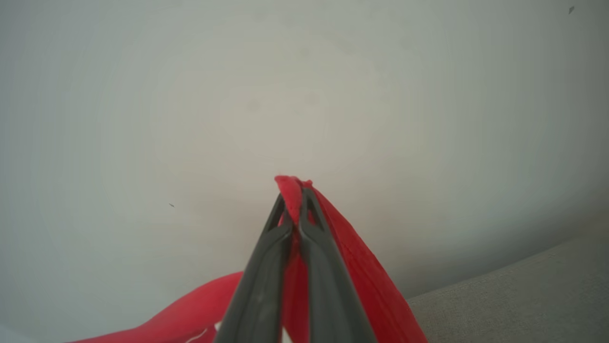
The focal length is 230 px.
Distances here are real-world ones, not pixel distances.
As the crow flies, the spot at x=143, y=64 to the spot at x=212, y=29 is 9.4 cm.
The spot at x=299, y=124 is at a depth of 29.1 cm.
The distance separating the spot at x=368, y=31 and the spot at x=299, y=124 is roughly 12.3 cm.
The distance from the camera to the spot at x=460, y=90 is 26.6 cm.
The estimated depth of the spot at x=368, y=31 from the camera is 24.2 cm.
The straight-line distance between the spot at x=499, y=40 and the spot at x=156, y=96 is 39.2 cm.
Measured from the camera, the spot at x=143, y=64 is 26.2 cm away.
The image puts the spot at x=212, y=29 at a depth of 24.7 cm.
